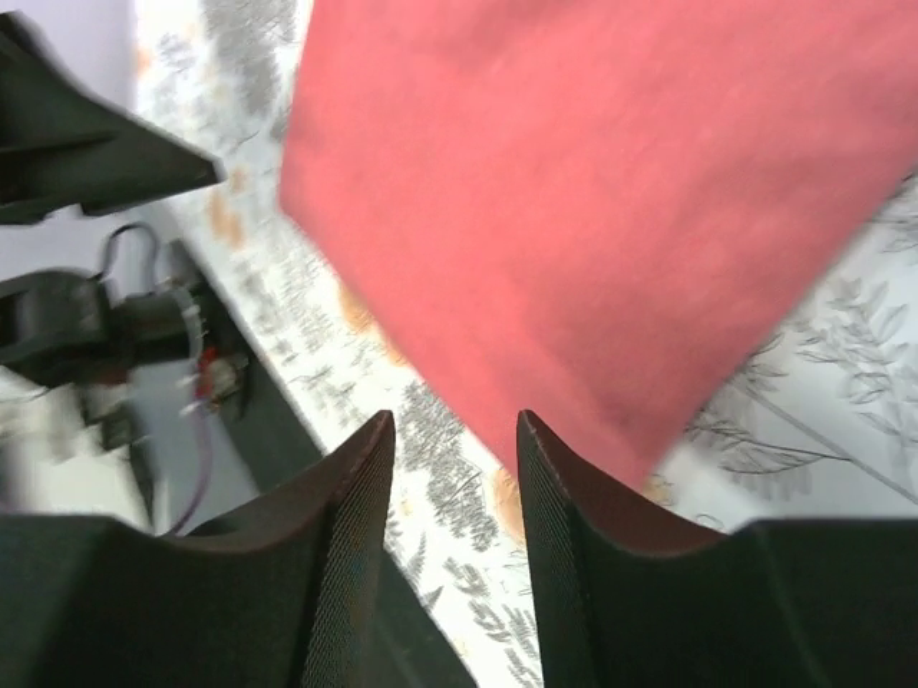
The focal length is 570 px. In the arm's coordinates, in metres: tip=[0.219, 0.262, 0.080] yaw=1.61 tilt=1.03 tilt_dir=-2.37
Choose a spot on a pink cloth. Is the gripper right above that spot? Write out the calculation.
Pink cloth: pixel (575, 199)
Spot straight below the gripper: (582, 388)
Gap right in the image ≈ -0.004 m
Gap up in the image ≈ 0.061 m
Image right, in the arm's axes = (cos(yaw), sin(yaw)) = (cos(1.61), sin(1.61)) = (-0.039, 0.999)
Image up, in the arm's axes = (-sin(yaw), cos(yaw)) = (-0.999, -0.039)
Move = gap right * image right + gap up * image up = -0.004 * (-0.039, 0.999) + 0.061 * (-0.999, -0.039) = (-0.061, -0.006) m
Goal = tip + move = (0.219, 0.262) + (-0.061, -0.006) = (0.158, 0.256) m
Length of the move = sqrt((-0.061)^2 + (-0.006)^2) = 0.061 m
Lined up (within 0.02 m)? 0.061 >= 0.02, so no
